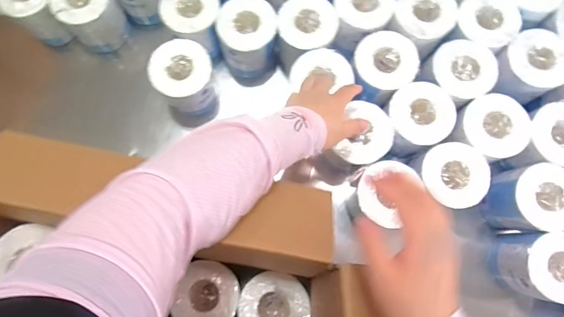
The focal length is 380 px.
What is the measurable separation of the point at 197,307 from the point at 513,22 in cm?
65.8

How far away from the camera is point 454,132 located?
60.1 centimetres

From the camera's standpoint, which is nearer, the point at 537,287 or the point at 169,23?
the point at 537,287

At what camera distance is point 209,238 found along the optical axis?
32.6cm

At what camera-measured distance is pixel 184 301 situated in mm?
528

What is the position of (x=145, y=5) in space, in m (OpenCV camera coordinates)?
(-0.245, -0.272, 0.671)

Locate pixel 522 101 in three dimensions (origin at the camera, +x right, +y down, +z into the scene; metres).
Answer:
(0.394, -0.094, 0.658)

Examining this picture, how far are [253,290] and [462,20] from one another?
0.54 m

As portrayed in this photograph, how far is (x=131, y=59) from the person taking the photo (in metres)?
0.75

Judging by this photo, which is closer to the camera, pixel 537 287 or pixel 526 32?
pixel 537 287

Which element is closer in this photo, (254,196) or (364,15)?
(254,196)

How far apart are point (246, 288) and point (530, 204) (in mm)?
426

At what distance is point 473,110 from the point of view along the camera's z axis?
607mm

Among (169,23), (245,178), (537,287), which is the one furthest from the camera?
(169,23)

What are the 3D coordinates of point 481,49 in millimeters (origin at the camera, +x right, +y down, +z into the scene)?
(311, -171, 622)

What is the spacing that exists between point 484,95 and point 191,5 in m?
0.49

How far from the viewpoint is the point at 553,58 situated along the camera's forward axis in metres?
0.62

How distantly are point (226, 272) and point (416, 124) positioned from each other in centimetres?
36.2

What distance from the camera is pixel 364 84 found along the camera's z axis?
24.29 inches

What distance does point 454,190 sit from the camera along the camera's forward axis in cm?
58.0

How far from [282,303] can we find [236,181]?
270 mm

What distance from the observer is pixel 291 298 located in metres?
0.53

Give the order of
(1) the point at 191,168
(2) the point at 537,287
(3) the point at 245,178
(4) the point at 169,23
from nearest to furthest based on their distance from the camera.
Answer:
1. (1) the point at 191,168
2. (3) the point at 245,178
3. (2) the point at 537,287
4. (4) the point at 169,23
